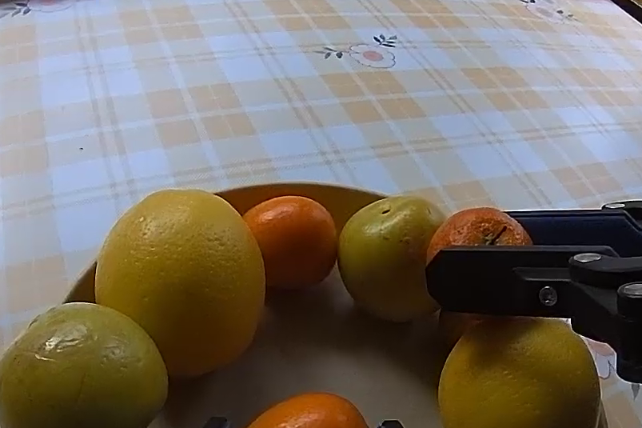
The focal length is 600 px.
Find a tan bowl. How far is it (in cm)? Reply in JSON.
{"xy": [312, 330], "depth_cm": 22.6}
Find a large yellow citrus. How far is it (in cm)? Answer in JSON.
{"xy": [179, 278], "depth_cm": 17.0}
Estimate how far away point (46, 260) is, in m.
0.230
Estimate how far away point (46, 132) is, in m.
0.278
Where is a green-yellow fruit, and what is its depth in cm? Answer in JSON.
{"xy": [77, 386], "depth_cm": 13.5}
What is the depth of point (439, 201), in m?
0.291
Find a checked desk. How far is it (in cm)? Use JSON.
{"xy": [151, 102], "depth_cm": 30.3}
